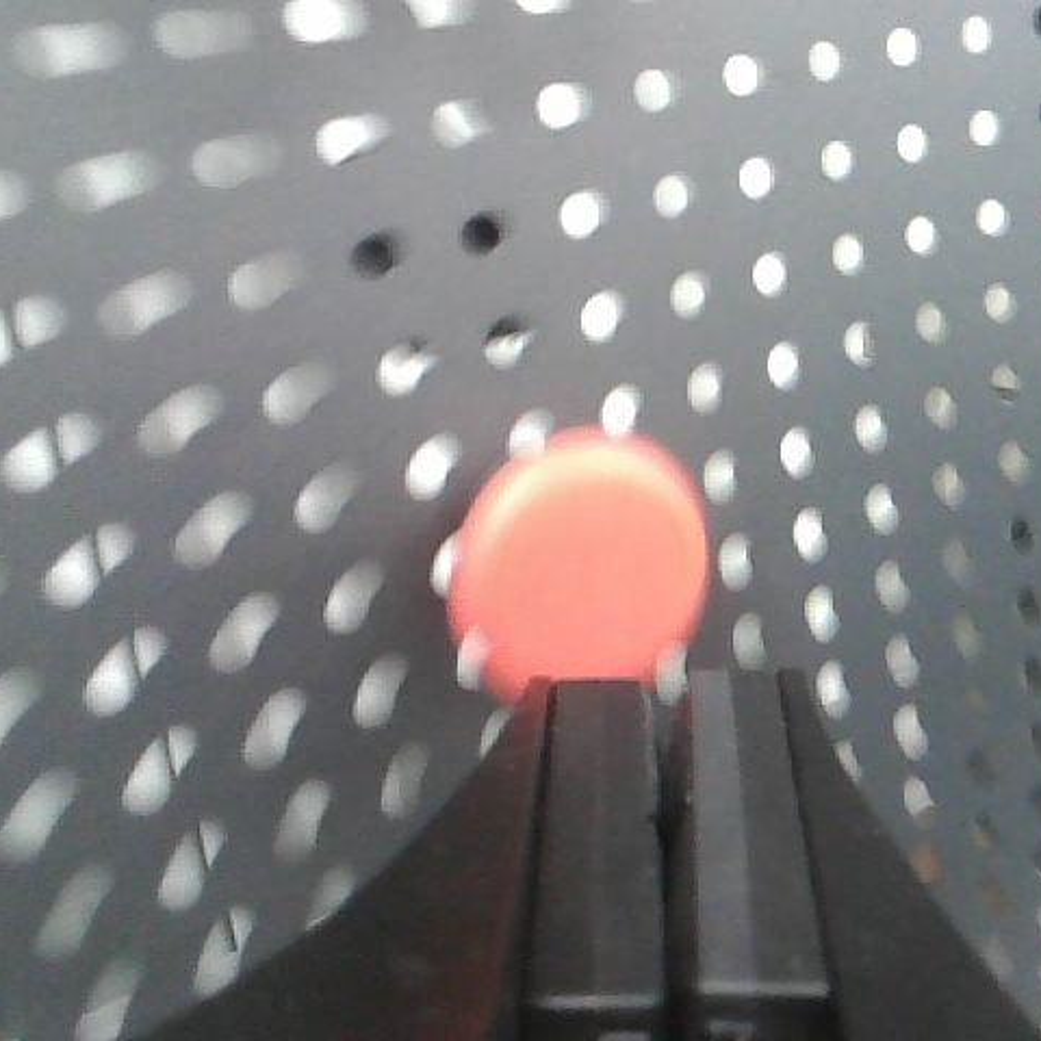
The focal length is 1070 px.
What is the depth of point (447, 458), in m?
0.160
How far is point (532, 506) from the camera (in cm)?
15.4
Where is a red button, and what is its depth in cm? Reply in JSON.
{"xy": [580, 580], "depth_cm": 15.9}
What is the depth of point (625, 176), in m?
0.160
